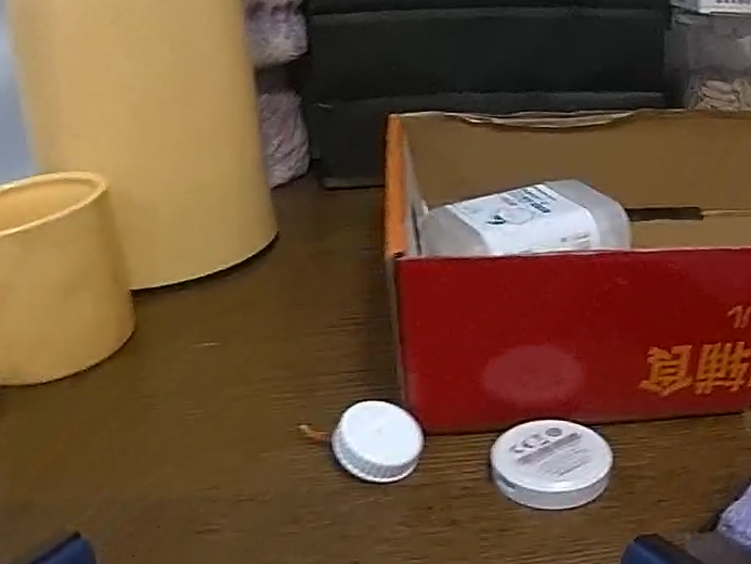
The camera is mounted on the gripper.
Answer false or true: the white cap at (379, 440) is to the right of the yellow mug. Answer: true
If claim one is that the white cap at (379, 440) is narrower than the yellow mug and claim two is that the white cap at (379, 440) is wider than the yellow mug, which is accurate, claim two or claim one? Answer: claim one
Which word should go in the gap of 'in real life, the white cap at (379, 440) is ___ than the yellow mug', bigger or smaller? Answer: smaller
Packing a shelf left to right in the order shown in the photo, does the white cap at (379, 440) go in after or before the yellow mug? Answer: after
